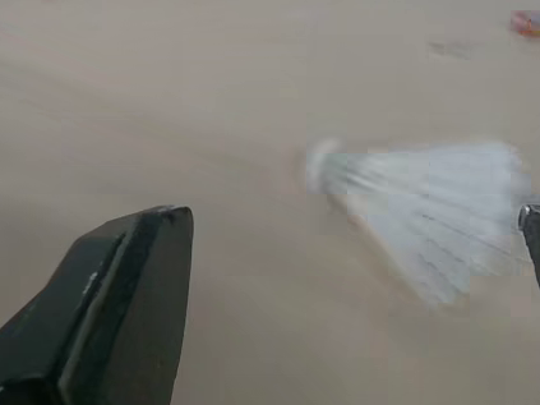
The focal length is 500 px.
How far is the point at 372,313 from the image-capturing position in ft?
0.523

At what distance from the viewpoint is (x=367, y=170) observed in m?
0.205

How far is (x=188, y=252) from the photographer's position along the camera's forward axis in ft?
0.328

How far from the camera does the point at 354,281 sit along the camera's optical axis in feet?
0.557

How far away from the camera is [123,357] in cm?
6.4

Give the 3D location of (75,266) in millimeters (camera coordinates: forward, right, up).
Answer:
(71, -27, -9)

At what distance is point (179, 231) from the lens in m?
0.093

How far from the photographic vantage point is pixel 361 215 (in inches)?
7.45

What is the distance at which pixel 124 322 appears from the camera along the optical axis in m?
0.065

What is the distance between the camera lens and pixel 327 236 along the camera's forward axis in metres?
0.184
